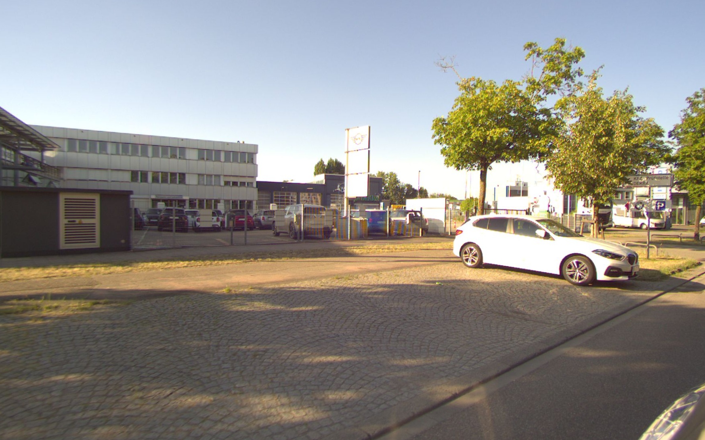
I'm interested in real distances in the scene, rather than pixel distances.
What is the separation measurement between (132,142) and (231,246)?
5132 cm

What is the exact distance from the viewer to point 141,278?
25.1 feet

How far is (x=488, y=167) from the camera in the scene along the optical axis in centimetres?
1931

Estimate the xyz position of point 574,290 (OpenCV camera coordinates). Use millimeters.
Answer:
(4404, 1341, 7996)

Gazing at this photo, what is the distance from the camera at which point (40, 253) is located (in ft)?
35.4

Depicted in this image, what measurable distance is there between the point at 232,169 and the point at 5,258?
53.3 meters

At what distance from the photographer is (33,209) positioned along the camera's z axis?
1065cm

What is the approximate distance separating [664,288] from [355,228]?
12870mm

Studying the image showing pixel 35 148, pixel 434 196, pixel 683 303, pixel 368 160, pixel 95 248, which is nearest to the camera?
pixel 683 303

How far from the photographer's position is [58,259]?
9.99 meters

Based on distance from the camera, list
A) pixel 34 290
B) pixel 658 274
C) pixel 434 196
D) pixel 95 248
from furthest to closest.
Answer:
1. pixel 434 196
2. pixel 95 248
3. pixel 658 274
4. pixel 34 290

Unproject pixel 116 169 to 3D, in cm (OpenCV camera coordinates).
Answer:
(-3266, -665, 5507)

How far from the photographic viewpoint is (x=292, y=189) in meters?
73.3

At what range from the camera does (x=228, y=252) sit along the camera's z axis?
12.0 m

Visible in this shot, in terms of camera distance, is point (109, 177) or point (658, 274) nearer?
point (658, 274)

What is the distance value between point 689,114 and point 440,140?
57.5 feet

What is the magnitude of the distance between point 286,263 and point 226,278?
2270 millimetres

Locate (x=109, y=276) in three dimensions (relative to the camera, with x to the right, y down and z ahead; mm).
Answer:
(-4784, 1062, 7841)

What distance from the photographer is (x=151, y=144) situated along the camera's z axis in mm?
56992

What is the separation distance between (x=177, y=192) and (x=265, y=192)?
16441 mm

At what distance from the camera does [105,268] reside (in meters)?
8.67

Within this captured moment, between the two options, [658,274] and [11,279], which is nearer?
[11,279]
